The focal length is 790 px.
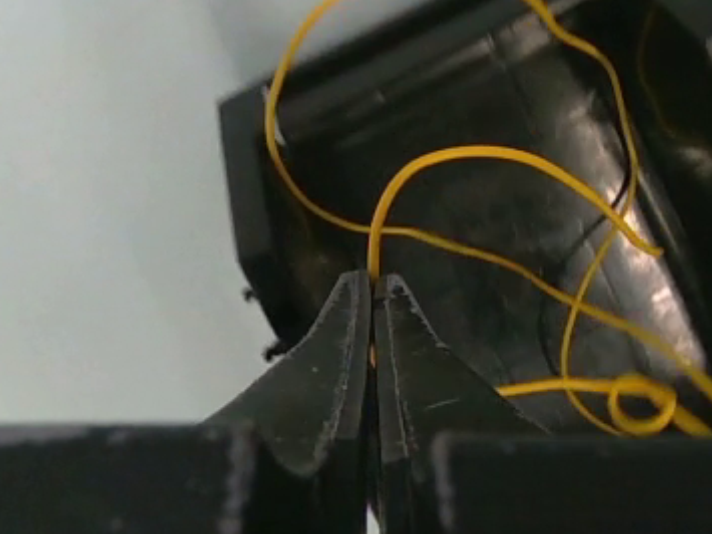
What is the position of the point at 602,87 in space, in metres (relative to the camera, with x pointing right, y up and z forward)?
(0.075, 0.055, 0.233)

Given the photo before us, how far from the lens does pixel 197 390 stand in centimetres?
26.5

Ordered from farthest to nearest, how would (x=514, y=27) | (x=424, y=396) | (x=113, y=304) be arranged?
(x=113, y=304)
(x=514, y=27)
(x=424, y=396)

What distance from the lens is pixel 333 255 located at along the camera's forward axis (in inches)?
9.18

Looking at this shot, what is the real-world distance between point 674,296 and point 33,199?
208mm

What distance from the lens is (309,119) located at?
0.202 metres

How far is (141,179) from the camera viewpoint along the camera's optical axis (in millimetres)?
253

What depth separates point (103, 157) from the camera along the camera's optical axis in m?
0.253

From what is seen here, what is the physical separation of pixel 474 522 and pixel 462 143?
0.216 metres

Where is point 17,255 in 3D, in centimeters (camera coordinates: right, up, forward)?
(-11.2, 0.4, 26.2)

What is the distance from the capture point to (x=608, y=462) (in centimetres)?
3.3

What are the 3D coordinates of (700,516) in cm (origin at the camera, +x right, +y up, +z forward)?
(1.4, -1.0, 3.2)

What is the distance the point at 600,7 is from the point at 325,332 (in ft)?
0.431

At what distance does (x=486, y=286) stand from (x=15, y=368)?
15.9 cm

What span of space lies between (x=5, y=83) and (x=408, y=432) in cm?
22.4

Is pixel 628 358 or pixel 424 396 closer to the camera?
pixel 424 396

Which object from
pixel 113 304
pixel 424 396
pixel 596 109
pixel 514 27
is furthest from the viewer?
pixel 113 304

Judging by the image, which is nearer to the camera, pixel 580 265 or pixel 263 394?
pixel 263 394

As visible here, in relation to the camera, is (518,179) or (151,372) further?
(151,372)

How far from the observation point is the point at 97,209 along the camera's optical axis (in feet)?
0.842

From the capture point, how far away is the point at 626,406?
25.1cm

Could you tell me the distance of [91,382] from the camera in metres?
0.268

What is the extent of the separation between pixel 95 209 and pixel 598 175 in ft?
0.528
